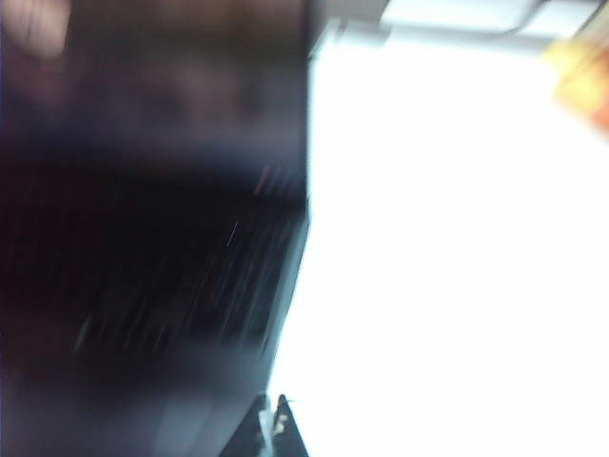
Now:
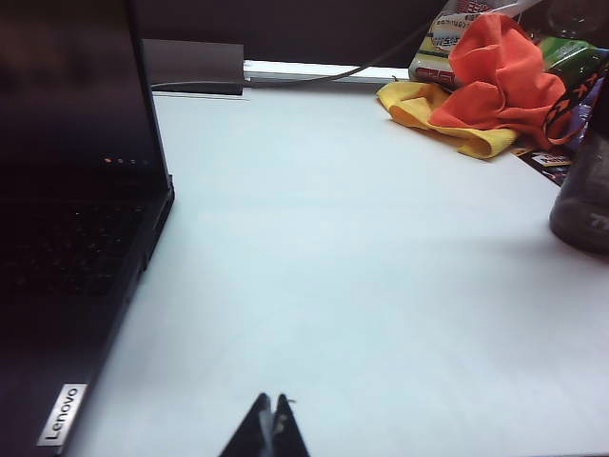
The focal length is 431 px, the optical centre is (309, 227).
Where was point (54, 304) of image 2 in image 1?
[218, 355]
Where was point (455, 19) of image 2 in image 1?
out of view
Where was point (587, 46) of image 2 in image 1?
out of view
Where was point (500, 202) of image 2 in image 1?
out of view
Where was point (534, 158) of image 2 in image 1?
out of view
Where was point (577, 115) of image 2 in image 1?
out of view
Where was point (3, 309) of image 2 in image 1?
[176, 356]
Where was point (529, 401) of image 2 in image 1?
out of view
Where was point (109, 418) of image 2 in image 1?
out of view
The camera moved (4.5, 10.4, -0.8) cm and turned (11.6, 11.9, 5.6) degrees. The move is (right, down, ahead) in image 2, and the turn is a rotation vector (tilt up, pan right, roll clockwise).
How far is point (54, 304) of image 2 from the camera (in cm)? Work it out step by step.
In image 1: (218, 355)
Lens distortion: small
With the camera's turn undone = (218, 355) rotated by (-11.6, -11.9, -5.6) degrees = (125, 486)
Parallax in y = 486 - 304 = 182 px
Pixels from centre = 486 - 227 = 259 px
Depth = (focal length * move down - pixels from centre * move ahead) / parallax = (431 * 10.4 - 259 * (-0.8)) / 182 = (4482.4 - (-207.2)) / 182 = 4689.6 / 182 = 25.8 cm
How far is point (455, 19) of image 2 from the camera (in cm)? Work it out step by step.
In image 1: out of view, so can't triangulate
Depth: about 64.4 cm
